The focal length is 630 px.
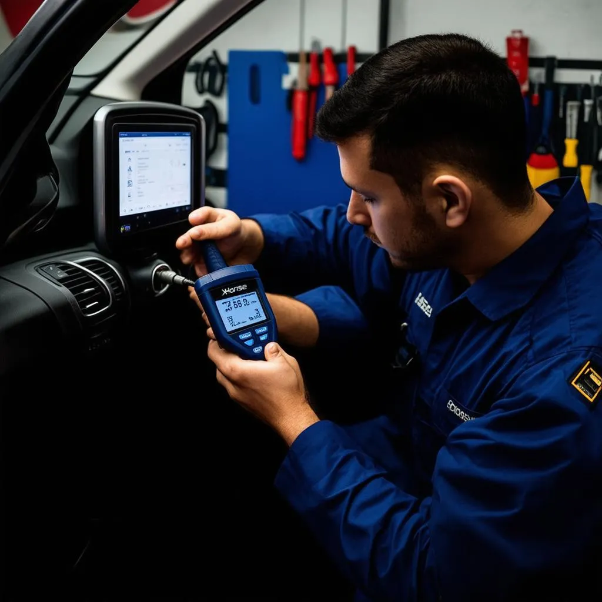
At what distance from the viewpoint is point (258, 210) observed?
2.58m

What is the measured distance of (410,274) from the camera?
1130 millimetres

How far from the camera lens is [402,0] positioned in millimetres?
2291

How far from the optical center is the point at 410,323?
1.08 metres

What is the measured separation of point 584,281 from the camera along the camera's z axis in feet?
2.51

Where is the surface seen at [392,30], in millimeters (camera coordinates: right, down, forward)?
(338, -1000, 2328)

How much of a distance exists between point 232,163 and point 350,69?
0.60 meters

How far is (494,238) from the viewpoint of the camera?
833 millimetres

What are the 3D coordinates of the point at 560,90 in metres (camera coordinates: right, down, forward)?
(0.88, -0.71, 2.14)

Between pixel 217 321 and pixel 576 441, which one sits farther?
pixel 217 321

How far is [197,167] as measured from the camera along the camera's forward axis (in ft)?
3.86

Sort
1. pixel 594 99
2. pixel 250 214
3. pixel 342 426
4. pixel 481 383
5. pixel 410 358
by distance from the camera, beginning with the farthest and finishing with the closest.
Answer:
1. pixel 250 214
2. pixel 594 99
3. pixel 342 426
4. pixel 410 358
5. pixel 481 383

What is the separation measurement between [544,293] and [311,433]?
1.12 ft

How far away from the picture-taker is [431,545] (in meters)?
0.69

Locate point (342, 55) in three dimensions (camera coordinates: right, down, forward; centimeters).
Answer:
(16, -93, 239)

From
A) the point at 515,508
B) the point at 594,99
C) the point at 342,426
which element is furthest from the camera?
the point at 594,99

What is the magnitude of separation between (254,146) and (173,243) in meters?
1.39

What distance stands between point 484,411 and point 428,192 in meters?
0.29

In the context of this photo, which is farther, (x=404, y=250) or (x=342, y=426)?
(x=342, y=426)

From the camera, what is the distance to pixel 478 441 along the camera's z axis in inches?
26.8

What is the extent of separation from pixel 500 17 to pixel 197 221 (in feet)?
5.60

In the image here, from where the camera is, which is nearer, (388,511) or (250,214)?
(388,511)

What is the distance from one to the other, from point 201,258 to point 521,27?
5.66 feet
